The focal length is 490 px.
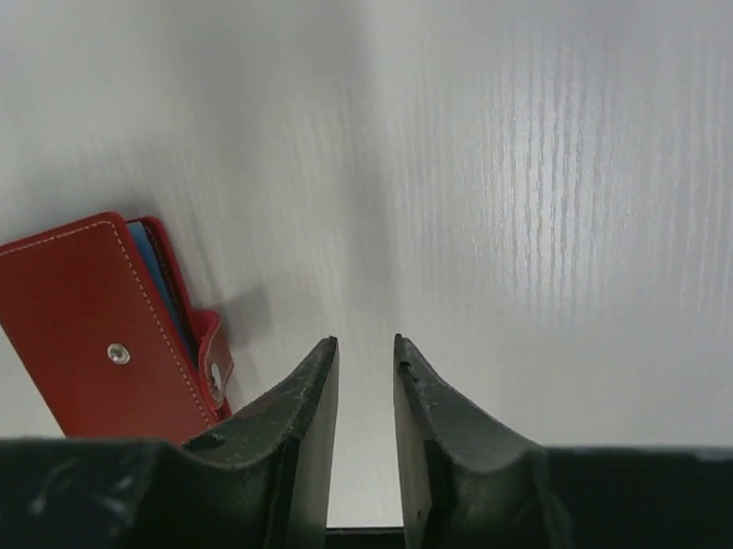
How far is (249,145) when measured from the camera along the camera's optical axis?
0.584ft

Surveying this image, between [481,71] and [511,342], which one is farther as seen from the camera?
[511,342]

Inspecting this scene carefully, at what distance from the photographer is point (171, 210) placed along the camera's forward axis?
0.19m

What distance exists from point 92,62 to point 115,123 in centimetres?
2.1

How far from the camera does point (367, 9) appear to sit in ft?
0.52

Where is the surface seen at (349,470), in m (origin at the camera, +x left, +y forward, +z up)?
(0.008, 0.221, -0.090)

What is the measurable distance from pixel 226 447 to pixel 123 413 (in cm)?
15.8

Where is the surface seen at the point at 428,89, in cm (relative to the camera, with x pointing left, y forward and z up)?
(-2.1, 16.5, 6.3)

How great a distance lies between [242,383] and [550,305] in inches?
5.22

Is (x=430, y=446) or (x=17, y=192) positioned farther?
(x=17, y=192)

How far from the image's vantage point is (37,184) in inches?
7.56

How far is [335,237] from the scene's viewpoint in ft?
0.61

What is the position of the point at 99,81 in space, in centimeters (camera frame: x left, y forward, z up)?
(9.6, 17.7, 7.0)

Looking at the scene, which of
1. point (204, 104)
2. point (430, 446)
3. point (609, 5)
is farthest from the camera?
point (204, 104)

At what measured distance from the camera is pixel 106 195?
19.1 cm

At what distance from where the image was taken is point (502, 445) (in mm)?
71

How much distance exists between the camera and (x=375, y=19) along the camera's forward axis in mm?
160

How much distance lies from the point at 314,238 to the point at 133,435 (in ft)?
0.38

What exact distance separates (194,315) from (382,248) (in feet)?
0.27

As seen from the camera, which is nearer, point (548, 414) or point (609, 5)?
point (609, 5)

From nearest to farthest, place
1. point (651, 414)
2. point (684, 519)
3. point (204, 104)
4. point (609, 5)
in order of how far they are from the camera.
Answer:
point (684, 519), point (609, 5), point (204, 104), point (651, 414)

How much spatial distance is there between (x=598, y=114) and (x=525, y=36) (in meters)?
0.04

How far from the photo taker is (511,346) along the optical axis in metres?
0.19
